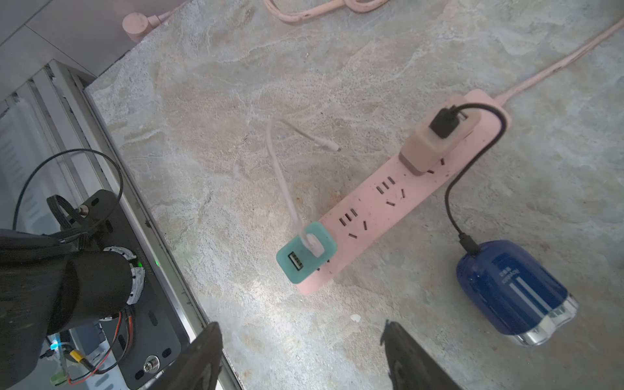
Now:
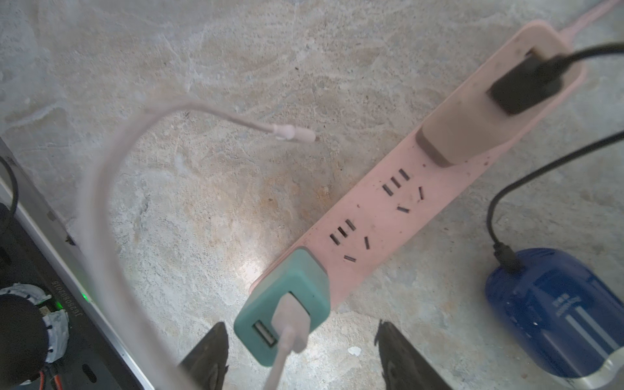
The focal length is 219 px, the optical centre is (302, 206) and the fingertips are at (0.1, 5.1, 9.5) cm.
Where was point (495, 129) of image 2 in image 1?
[435, 147]
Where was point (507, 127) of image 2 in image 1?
[439, 144]
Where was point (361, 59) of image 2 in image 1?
[366, 108]
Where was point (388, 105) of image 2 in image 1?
[383, 138]
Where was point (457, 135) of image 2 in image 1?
[417, 151]
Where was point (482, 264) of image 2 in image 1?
[455, 254]
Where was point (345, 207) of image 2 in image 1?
[351, 200]
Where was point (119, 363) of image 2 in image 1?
[173, 314]
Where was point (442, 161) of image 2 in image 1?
[415, 171]
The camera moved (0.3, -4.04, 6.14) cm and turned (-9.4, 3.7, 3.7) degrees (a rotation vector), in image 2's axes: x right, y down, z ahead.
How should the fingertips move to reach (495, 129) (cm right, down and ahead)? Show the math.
In image 1: (435, 147)
Lens distortion: small
Without the rotation = (435, 147) rotated by (9.4, -3.7, -3.7) degrees = (419, 101)
Disparity in x = 419 - 495 = -76 px
Pixels from centre = 419 - 302 = 117 px
Depth = (focal length * move right - pixels from centre * move ahead) / disparity = (219 * 0.3 - 117 * 6.14) / (-76) = (65.7 - 718.38) / (-76) = -652.68 / (-76) = 8.6 cm
Right of the camera: about 7.6 cm
Down from the camera: about -2.8 cm
Offset = (right, down, depth) - fingertips = (7.6, -2.8, 8.6) - (0.1, 5.1, 9.5) = (7.5, -7.9, -0.9) cm
Would the fingertips close on that exact spot? no
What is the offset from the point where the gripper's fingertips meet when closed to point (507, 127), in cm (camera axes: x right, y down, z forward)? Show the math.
In image 1: (439, 144)
Lens distortion: small
Without the rotation = (439, 144) rotated by (9.4, -3.7, -3.7) degrees = (423, 97)
Disparity in x = 423 - 507 = -84 px
Pixels from centre = 423 - 302 = 121 px
Depth = (focal length * move right - pixels from centre * move ahead) / disparity = (219 * 0.3 - 121 * 6.14) / (-84) = (65.7 - 742.94) / (-84) = -677.24 / (-84) = 8.1 cm
Right of the camera: about 7.6 cm
Down from the camera: about -2.7 cm
Offset = (right, down, depth) - fingertips = (7.6, -2.7, 8.1) - (0.1, 5.1, 9.5) = (7.5, -7.8, -1.4) cm
Would the fingertips close on that exact spot? no
